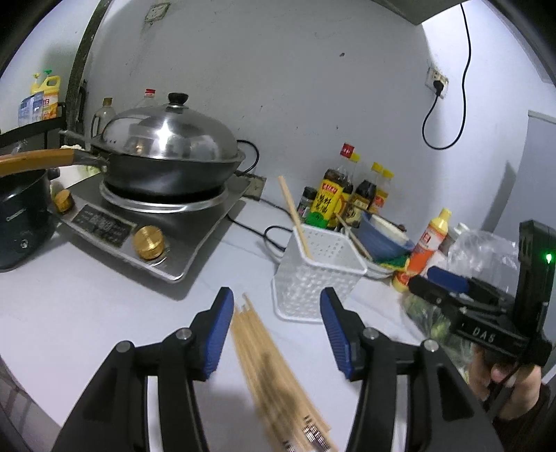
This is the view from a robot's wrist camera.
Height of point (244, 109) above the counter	264 mm
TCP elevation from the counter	159 mm
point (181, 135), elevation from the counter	200 mm
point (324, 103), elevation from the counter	357 mm
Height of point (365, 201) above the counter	134 mm
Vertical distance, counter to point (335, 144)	248 mm
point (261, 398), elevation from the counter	0 mm
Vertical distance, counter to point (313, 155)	192 mm
